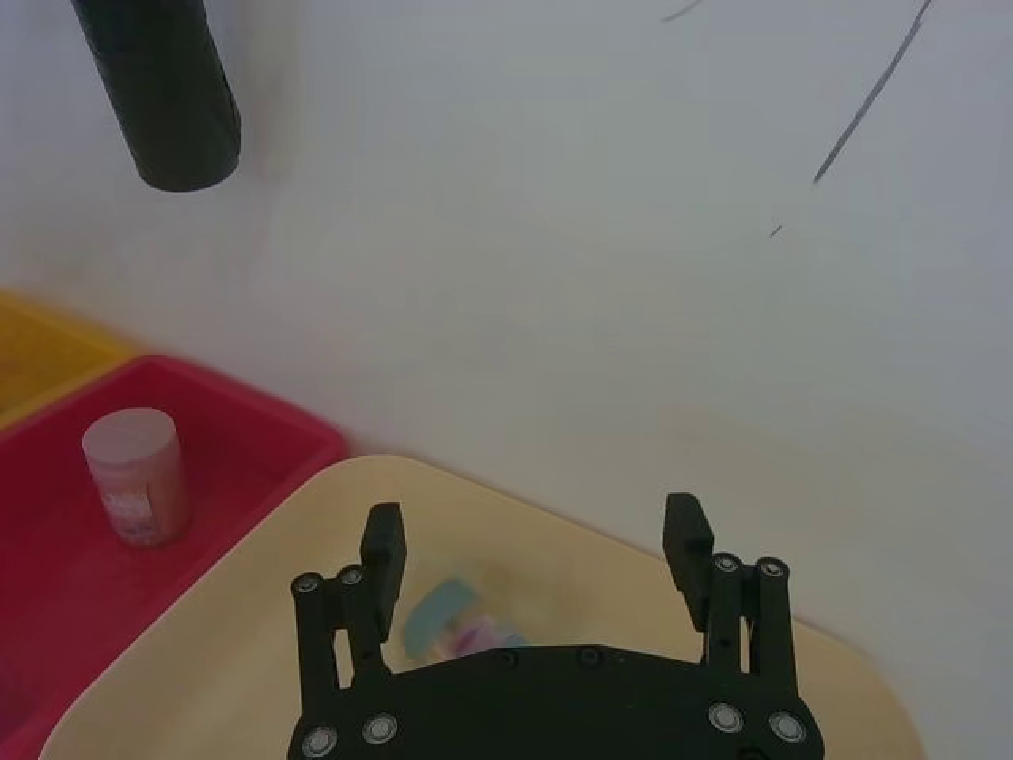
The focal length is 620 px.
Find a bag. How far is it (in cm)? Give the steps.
Pixel: (160, 81)
Endpoints: (112, 105), (221, 62)
Apparent size = sqrt((221 - 112)**2 + (105 - 62)**2) = 117 px
True size ~ 5.1 cm
Distance = focal length * true size / apparent size = 620 * 5.1 / 117 = 27.0 cm
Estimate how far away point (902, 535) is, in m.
0.29
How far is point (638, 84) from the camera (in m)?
0.25
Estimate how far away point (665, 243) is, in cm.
27.5
